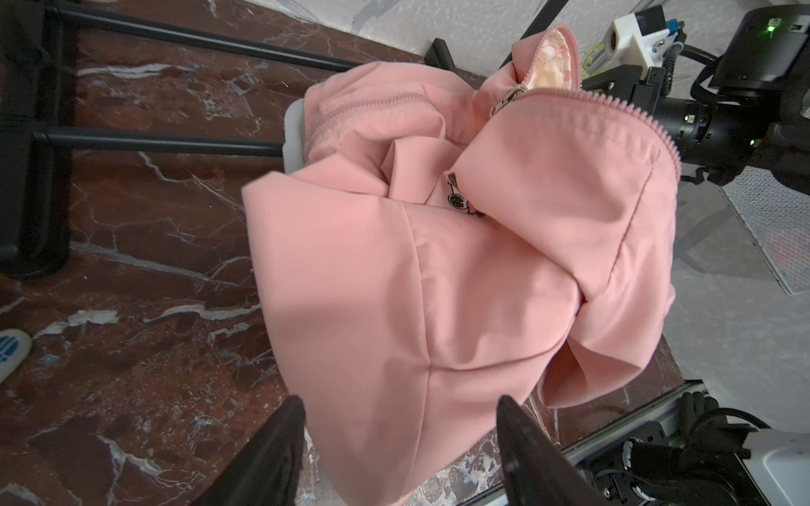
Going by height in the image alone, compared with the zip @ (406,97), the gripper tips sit lower.
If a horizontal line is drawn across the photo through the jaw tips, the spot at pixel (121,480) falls below it.
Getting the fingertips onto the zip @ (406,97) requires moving 0.003 meters to the right, 0.088 meters up and 0.213 meters forward.
